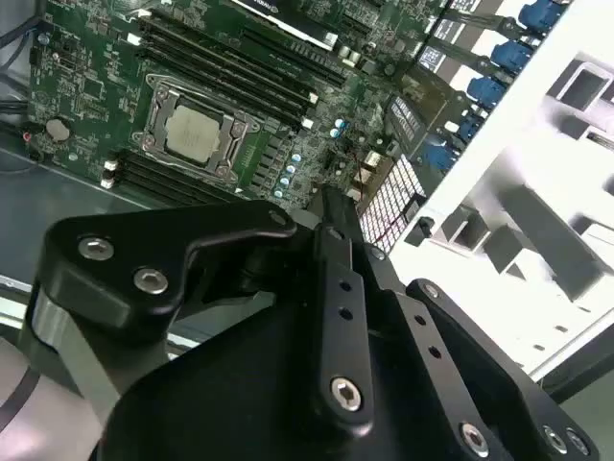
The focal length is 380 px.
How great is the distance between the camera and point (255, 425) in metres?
0.060

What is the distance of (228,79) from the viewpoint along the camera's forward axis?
1.036 ft

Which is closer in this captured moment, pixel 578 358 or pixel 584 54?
pixel 584 54

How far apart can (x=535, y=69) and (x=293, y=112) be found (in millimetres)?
198

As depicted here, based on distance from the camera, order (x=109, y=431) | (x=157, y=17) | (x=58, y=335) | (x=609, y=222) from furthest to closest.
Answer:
(x=609, y=222)
(x=157, y=17)
(x=58, y=335)
(x=109, y=431)

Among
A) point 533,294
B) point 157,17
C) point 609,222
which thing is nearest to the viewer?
point 157,17

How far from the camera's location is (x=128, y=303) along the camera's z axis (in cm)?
6.5

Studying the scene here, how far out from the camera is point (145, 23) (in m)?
0.284

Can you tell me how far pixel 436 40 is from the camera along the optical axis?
0.907 feet

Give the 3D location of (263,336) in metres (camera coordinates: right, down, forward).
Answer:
(-0.009, 0.022, 0.077)

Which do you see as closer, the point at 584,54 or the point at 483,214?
the point at 584,54

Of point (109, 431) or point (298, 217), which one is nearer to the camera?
point (109, 431)

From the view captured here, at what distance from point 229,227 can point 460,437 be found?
6.7 centimetres

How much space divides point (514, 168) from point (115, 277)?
381 mm

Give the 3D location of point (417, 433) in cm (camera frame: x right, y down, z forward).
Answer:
(2.1, 3.8, 7.0)

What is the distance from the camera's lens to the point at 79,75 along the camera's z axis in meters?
0.319

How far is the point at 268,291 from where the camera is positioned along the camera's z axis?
0.113 m

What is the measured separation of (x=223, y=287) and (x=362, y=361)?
0.048 metres

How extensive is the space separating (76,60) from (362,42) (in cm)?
23.6

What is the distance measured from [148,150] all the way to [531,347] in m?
0.526

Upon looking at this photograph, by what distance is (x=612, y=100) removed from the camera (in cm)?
30.3

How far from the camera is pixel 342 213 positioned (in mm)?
146

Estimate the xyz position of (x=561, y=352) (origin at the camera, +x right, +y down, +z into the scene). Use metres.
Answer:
(0.344, 0.167, 0.505)
